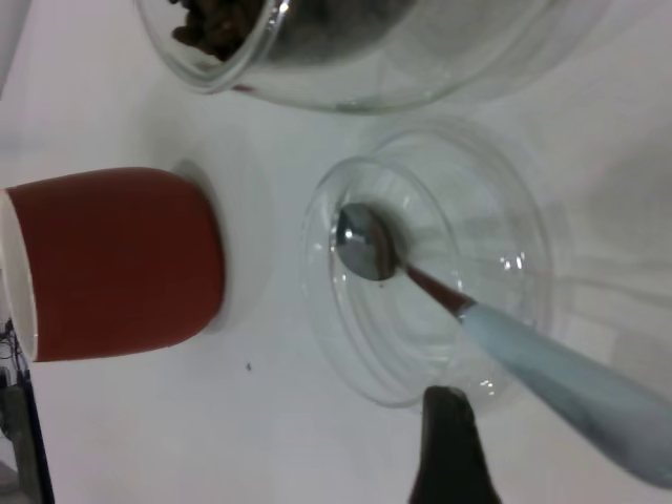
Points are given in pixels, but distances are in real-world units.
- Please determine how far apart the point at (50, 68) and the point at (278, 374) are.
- 394 mm
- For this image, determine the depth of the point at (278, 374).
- 291 mm
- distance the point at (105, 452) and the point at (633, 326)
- 538 mm
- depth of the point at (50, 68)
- 545 mm
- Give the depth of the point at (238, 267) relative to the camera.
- 308 mm
